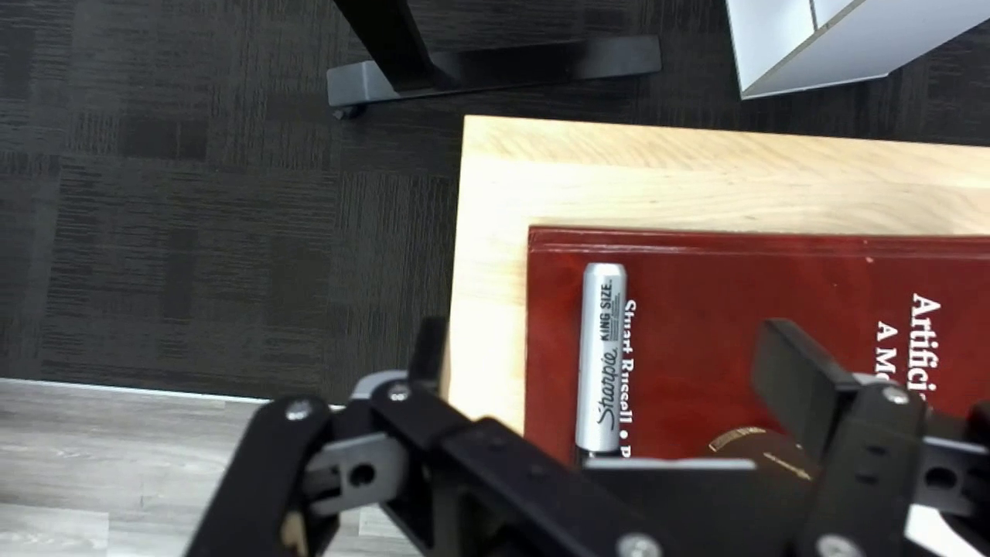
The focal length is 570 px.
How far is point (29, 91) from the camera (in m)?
1.213
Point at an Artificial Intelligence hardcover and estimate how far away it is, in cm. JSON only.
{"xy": [711, 325], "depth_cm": 28.7}
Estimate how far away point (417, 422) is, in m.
0.104
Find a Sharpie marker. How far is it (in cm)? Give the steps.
Position in the image: (602, 356)
Opposite edges: (578, 361), (621, 362)
Size in the image = √((621 − 578)² + (362 − 361)²) = 43 px
Physical size ≈ 2.1 cm
Depth = focal length × physical size ÷ size in the image = 570 × 2.1 ÷ 43 = 27.8 cm
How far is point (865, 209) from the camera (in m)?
0.322
